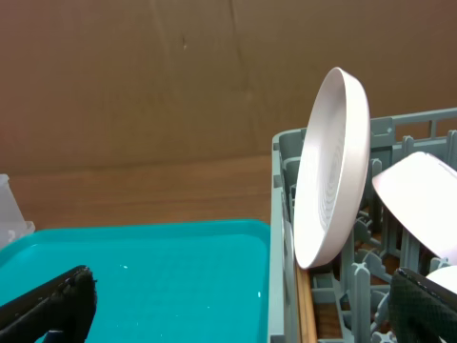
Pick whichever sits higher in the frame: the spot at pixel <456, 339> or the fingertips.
The fingertips
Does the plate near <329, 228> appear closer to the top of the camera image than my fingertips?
Yes
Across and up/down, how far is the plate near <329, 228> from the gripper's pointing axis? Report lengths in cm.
Right by 6.5 centimetres; down by 6.2 centimetres
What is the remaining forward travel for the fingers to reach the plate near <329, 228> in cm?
Roughly 11.8 centimetres
